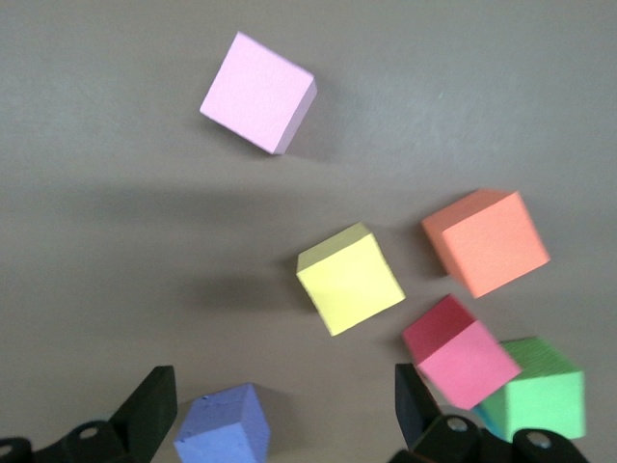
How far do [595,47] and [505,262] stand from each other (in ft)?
0.635

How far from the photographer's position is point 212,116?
0.261 metres

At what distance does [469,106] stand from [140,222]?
307 mm

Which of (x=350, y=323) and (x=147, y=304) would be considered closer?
(x=350, y=323)

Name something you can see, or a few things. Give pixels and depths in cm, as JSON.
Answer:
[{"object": "purple block", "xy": [223, 428], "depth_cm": 31.4}, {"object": "green cube", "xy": [535, 391], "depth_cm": 30.0}]

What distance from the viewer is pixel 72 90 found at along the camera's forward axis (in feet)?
1.049

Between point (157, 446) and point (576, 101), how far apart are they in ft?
1.236

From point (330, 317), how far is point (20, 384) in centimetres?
33.3

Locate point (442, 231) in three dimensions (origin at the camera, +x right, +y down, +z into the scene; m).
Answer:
(0.098, -0.001, 0.277)

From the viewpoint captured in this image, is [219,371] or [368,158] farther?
[219,371]

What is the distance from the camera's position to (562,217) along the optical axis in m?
0.327

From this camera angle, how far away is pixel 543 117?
31.1 cm

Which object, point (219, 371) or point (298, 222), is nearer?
point (298, 222)

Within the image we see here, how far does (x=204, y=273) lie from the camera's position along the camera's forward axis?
13.69 inches

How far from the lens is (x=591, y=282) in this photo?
1.108 feet

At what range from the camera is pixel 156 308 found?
1.167ft

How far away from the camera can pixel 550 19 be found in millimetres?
297

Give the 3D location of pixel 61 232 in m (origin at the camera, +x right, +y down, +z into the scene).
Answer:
(-0.232, 0.000, 0.344)
